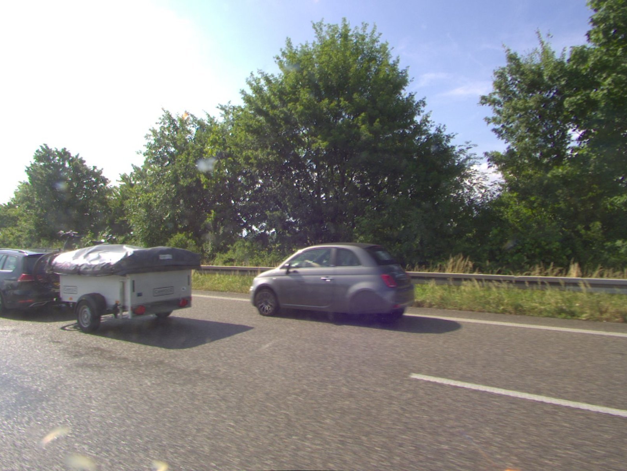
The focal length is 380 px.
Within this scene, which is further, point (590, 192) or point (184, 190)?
point (184, 190)

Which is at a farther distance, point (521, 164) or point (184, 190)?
point (184, 190)

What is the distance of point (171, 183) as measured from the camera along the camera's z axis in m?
21.0

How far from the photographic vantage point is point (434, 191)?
14.5 metres

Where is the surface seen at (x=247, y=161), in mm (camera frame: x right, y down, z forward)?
(-2780, -2992, 16109)

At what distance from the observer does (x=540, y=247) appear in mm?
11528

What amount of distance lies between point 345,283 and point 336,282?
0.22m

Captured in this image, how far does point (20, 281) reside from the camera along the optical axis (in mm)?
7643

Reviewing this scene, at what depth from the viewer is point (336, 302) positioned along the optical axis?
286 inches

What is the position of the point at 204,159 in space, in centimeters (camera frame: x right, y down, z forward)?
(-595, -396, 2090)

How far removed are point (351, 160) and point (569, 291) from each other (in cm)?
767

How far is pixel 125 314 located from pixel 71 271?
3.80 ft

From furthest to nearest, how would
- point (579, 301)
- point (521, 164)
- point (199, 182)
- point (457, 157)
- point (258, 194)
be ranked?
point (258, 194), point (199, 182), point (457, 157), point (521, 164), point (579, 301)

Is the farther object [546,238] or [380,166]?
[380,166]

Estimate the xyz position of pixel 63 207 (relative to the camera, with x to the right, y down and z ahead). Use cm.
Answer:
(-1889, -201, 2843)

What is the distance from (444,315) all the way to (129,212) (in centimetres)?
2311

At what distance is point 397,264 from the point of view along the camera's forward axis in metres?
6.97

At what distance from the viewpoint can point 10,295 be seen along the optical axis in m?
7.81

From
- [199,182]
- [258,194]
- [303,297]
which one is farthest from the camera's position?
[258,194]

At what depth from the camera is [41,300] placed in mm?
7656

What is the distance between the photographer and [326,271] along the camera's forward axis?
24.3ft

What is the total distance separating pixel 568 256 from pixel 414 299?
24.6ft

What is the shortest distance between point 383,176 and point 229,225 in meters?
8.61
